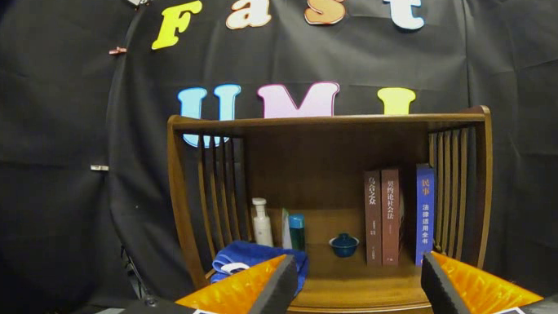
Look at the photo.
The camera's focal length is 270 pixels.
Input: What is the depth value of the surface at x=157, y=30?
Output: 50.6 inches.
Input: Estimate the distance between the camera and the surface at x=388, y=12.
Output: 41.5 inches.
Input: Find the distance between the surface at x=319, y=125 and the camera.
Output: 17.2 inches.
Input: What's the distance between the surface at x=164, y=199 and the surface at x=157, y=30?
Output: 41.5 inches.
